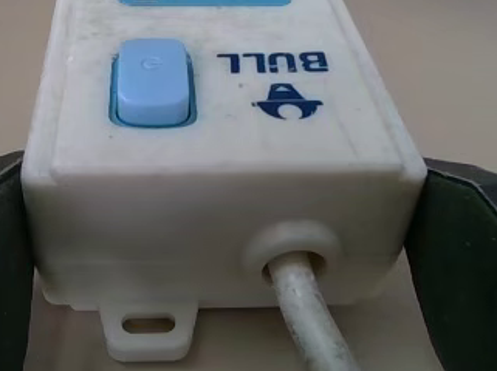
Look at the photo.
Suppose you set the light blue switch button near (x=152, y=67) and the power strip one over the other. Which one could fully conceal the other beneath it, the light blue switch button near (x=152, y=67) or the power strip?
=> the power strip
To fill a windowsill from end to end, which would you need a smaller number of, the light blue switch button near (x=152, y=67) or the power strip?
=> the power strip
